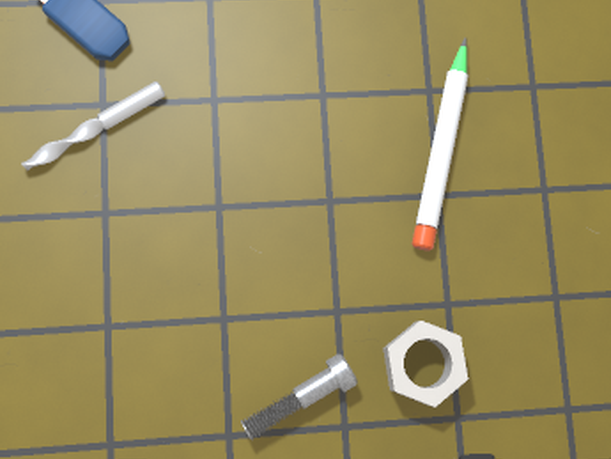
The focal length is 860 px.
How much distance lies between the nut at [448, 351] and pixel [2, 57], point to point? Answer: 0.241 meters
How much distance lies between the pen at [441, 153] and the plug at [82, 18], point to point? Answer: 0.173 meters
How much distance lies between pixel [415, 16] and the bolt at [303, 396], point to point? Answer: 0.185 meters
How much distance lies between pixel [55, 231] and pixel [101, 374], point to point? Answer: 0.067 meters
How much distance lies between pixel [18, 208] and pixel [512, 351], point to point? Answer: 0.230 meters
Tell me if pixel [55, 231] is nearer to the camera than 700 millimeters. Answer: Yep
